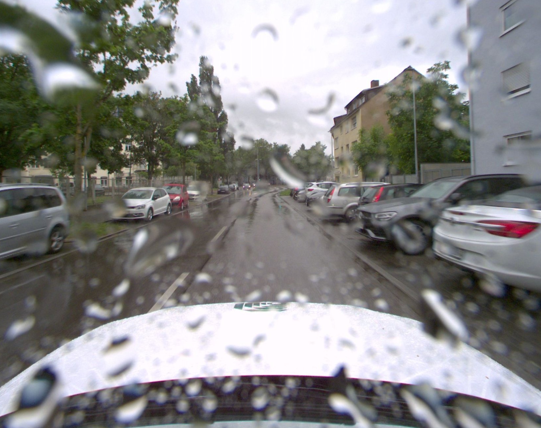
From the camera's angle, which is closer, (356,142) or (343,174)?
(356,142)

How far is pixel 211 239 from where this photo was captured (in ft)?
28.8

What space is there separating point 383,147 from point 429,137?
27.1ft

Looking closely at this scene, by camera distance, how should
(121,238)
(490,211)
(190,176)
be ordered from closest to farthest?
1. (490,211)
2. (121,238)
3. (190,176)

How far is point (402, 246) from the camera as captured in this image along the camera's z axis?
679 centimetres

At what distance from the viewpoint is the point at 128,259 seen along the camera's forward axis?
12990mm

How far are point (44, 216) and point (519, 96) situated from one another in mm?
16915

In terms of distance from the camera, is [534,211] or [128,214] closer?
[534,211]

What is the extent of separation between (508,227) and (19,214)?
8.17m

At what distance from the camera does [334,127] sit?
4356 centimetres

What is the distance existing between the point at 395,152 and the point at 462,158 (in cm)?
411

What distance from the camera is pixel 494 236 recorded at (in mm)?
3967

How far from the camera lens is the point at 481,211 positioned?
166 inches

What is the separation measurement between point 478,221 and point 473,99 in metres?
14.6

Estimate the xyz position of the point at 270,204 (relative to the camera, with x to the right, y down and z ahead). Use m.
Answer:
(-0.07, -0.68, 21.68)

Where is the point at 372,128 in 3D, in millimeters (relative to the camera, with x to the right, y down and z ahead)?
(9485, -7969, 29884)

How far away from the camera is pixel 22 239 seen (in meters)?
6.27

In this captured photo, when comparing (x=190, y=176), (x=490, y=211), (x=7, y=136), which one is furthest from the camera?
(x=190, y=176)

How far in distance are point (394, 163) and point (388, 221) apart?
22881 mm

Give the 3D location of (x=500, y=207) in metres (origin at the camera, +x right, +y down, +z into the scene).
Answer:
(2.92, -0.11, 4.24)

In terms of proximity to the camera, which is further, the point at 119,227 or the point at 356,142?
the point at 356,142

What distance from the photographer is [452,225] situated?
4499 millimetres

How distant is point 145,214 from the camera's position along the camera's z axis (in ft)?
43.8
